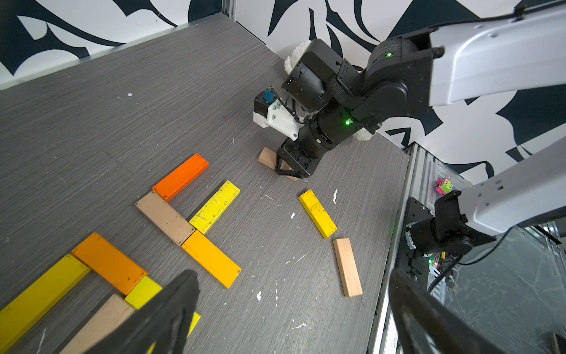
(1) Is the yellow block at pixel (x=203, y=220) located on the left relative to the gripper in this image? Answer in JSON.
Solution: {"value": true}
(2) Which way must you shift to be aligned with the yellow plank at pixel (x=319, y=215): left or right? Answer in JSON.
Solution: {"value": "right"}
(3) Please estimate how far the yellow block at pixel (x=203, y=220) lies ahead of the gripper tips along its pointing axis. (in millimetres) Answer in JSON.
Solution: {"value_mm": 186}
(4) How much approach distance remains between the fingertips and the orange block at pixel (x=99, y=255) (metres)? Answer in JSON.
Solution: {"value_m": 0.119}
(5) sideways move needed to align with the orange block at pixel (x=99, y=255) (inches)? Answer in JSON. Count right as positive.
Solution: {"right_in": -9.6}
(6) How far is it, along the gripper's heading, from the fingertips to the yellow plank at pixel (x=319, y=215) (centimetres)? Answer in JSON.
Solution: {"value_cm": 24.7}
